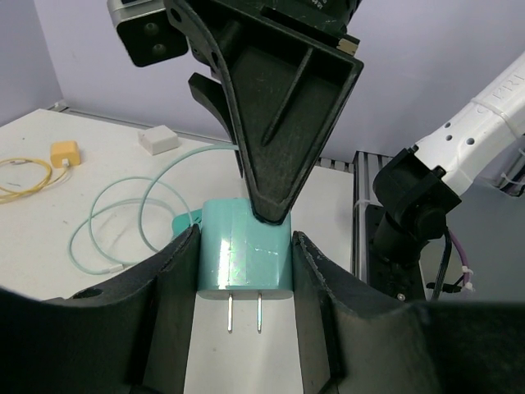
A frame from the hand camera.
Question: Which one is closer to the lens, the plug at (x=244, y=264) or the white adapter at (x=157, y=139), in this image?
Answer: plug

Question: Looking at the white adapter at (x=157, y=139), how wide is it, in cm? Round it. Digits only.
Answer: 7

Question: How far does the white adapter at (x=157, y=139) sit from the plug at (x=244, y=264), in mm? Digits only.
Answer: 521

